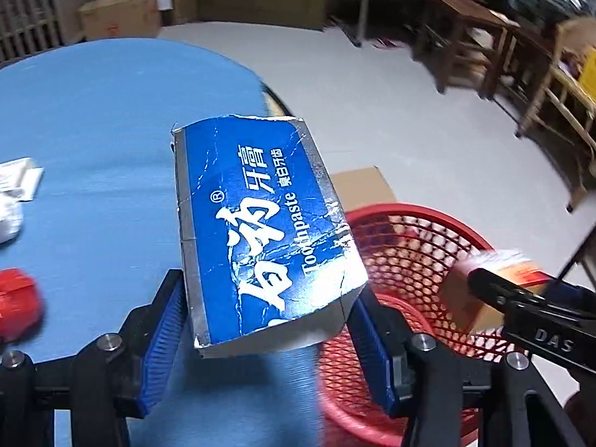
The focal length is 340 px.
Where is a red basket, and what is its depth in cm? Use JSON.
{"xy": [407, 246], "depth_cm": 32.8}
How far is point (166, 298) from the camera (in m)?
0.094
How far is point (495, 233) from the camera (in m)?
0.977
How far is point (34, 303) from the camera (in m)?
0.192
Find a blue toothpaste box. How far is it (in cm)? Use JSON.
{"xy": [273, 269], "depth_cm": 9.7}
